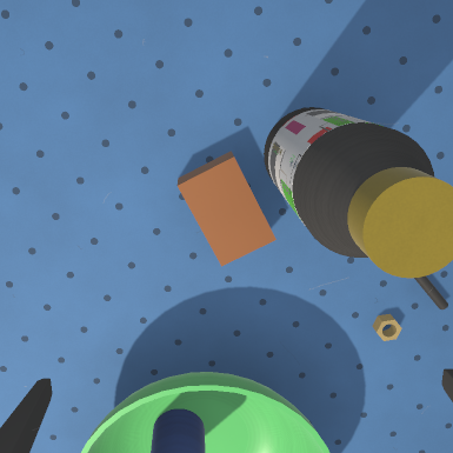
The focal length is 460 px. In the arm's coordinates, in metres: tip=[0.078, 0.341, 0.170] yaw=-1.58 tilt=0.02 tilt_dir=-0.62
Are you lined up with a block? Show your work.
Block: pixel (225, 208)
Where the gripper would land: (216, 211)
Offset right in the picture ≈ 0.005 m
Offset up in the picture ≈ 0.001 m
Picture right, in the arm's axes = (cos(yaw), sin(yaw)) = (cos(-1.58), sin(-1.58)) = (-0.009, -1.000)
Picture up, in the arm's axes = (-sin(yaw), cos(yaw)) = (1.000, -0.009)
Move = offset right * picture right + offset up * picture up = 0.005 * (-0.009, -1.000) + 0.001 * (1.000, -0.009) = (0.001, -0.005) m
Goal = tip + move = (0.078, 0.341) + (0.001, -0.005) = (0.079, 0.336) m
Distance to move = sqrt(0.001^2 + (-0.005)^2) = 0.005 m
Lined up (within 0.02 m)? 0.005 < 0.02, so yes
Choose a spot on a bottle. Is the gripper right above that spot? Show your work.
Bottle: pixel (366, 191)
Where the gripper would land: (216, 211)
Offset right in the picture ≈ 0.040 m
Offset up in the picture ≈ 0.034 m
Picture right, in the arm's axes = (cos(yaw), sin(yaw)) = (cos(-1.58), sin(-1.58)) = (-0.009, -1.000)
Picture up, in the arm's axes = (-sin(yaw), cos(yaw)) = (1.000, -0.009)
Move = offset right * picture right + offset up * picture up = 0.040 * (-0.009, -1.000) + 0.034 * (1.000, -0.009) = (0.034, -0.040) m
Goal = tip + move = (0.078, 0.341) + (0.034, -0.040) = (0.112, 0.301) m
Distance to move = sqrt(0.034^2 + (-0.040)^2) = 0.052 m
Lined up (within 0.02 m)? 0.052 >= 0.02, so no
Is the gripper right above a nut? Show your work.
Nut: pixel (391, 331)
Where the gripper would land: (216, 211)
Offset right in the picture ≈ 0.102 m
Offset up in the picture ≈ -0.081 m
Picture right, in the arm's axes = (cos(yaw), sin(yaw)) = (cos(-1.58), sin(-1.58)) = (-0.009, -1.000)
Picture up, in the arm's axes = (-sin(yaw), cos(yaw)) = (1.000, -0.009)
Move = offset right * picture right + offset up * picture up = 0.102 * (-0.009, -1.000) + (-0.081) * (1.000, -0.009) = (-0.082, -0.101) m
Goal = tip + move = (0.078, 0.341) + (-0.082, -0.101) = (-0.004, 0.240) m
Distance to move = sqrt((-0.082)^2 + (-0.101)^2) = 0.130 m
Lined up (within 0.02 m)? 0.130 >= 0.02, so no
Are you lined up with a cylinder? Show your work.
Cylinder: pixel (178, 439)
Where the gripper would land: (216, 211)
Offset right in the picture ≈ -0.024 m
Offset up in the picture ≈ -0.126 m
Picture right, in the arm's axes = (cos(yaw), sin(yaw)) = (cos(-1.58), sin(-1.58)) = (-0.009, -1.000)
Picture up, in the arm's axes = (-sin(yaw), cos(yaw)) = (1.000, -0.009)
Move = offset right * picture right + offset up * picture up = -0.024 * (-0.009, -1.000) + (-0.126) * (1.000, -0.009) = (-0.126, 0.025) m
Goal = tip + move = (0.078, 0.341) + (-0.126, 0.025) = (-0.048, 0.366) m
Distance to move = sqrt((-0.126)^2 + 0.025^2) = 0.128 m
Lined up (within 0.02 m)? 0.128 >= 0.02, so no
